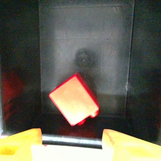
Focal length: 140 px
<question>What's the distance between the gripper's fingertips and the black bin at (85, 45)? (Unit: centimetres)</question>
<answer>9.7cm</answer>
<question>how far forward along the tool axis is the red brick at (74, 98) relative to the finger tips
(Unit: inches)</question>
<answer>1.7in</answer>
